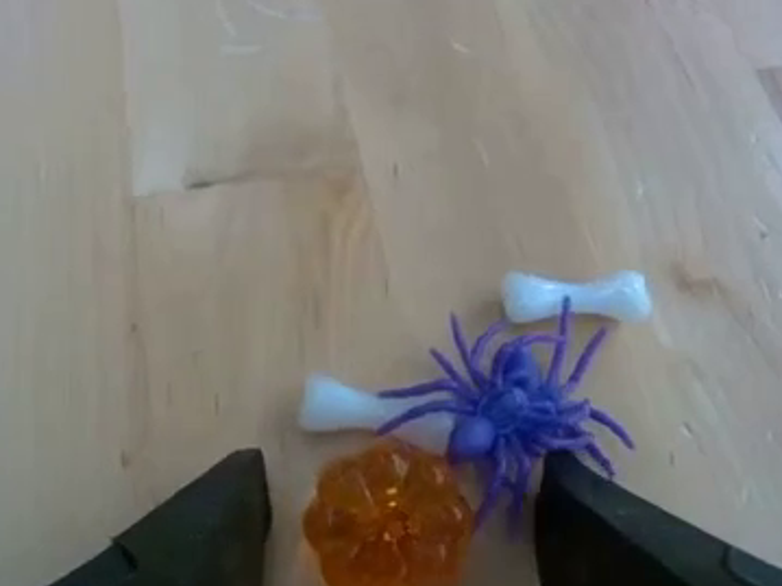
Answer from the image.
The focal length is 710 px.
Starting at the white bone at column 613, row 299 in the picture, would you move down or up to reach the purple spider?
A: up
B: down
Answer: B
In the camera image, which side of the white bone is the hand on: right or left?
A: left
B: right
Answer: A
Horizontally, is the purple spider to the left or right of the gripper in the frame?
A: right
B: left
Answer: A
